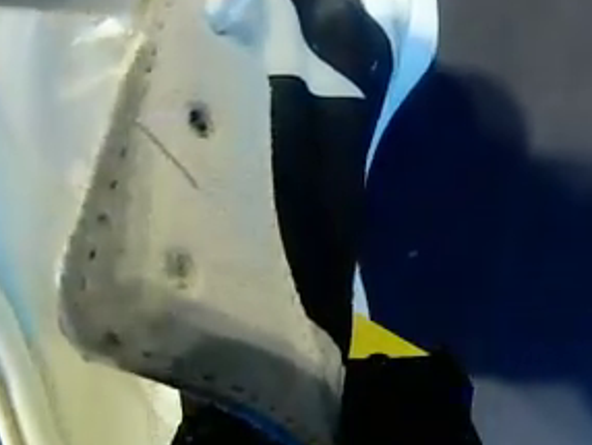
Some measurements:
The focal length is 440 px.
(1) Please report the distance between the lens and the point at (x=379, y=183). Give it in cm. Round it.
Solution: about 17 cm
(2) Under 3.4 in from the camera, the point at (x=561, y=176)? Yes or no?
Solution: no
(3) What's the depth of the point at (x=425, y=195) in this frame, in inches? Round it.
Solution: about 7 in
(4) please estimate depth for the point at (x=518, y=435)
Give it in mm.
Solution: about 182 mm
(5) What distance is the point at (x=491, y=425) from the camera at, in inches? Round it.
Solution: about 7 in
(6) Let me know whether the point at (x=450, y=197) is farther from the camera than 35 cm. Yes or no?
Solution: no
